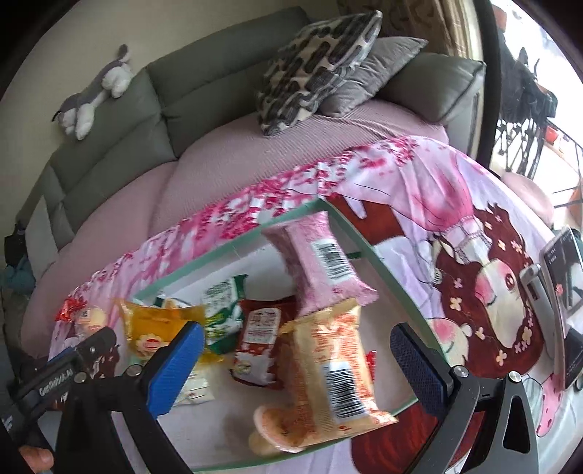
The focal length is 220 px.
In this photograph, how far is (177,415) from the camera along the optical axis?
168 mm

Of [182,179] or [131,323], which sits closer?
[131,323]

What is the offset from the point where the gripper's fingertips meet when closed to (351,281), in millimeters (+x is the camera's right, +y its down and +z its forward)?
(40, -19, 33)

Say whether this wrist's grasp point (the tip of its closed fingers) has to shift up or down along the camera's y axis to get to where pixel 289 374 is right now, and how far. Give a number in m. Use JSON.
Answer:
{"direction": "down", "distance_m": 0.050}

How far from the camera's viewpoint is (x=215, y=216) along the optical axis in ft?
1.128

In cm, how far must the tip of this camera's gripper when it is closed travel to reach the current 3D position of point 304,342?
1.9

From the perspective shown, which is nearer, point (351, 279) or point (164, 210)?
point (351, 279)

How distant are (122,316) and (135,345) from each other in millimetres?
30

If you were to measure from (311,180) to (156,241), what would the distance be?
30.6 cm

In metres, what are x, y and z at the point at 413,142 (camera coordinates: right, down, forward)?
(0.223, -0.218, 0.341)

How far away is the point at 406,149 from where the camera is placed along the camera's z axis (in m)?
0.329

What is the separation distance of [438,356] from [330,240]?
0.126 m

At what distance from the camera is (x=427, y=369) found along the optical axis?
0.067 m

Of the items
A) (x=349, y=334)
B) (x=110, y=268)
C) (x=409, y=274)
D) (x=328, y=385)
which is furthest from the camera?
(x=110, y=268)

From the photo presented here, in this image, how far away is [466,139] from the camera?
1.504 feet

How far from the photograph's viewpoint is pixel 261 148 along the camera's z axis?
0.441 meters

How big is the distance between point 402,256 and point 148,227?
22.58 inches

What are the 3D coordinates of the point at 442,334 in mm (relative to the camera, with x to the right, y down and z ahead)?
(127, 67, 156)

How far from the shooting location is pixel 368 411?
0.102 meters

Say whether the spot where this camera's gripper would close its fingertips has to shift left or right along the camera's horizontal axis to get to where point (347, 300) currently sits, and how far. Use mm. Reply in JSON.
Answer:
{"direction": "right", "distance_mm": 37}

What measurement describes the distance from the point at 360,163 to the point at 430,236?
7.05 inches

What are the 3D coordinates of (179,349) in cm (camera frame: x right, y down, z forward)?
(-4.9, 3.9, 8.0)

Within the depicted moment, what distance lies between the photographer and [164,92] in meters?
0.658

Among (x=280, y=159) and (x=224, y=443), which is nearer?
(x=224, y=443)

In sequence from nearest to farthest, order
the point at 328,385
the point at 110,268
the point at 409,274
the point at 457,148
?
the point at 328,385
the point at 409,274
the point at 110,268
the point at 457,148

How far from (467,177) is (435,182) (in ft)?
0.212

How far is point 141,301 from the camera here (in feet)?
0.845
